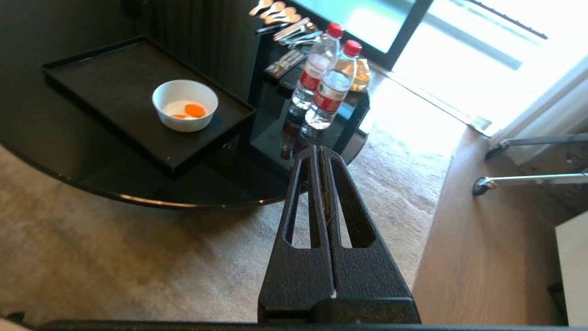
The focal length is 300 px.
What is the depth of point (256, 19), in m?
0.978
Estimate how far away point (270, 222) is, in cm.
100.8
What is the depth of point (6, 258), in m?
0.734
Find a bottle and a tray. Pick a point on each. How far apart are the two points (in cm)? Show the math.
Bottle: at (323, 54), depth ~ 63.0 cm
Tray: at (107, 78), depth ~ 61.1 cm
Difference across the image ~ 45.7 cm
Depth difference = 63.0 - 61.1 = 1.9 cm
Total distance = sqrt(difference across the image**2 + depth difference**2) = sqrt(45.7**2 + 1.9**2) = 45.7 cm
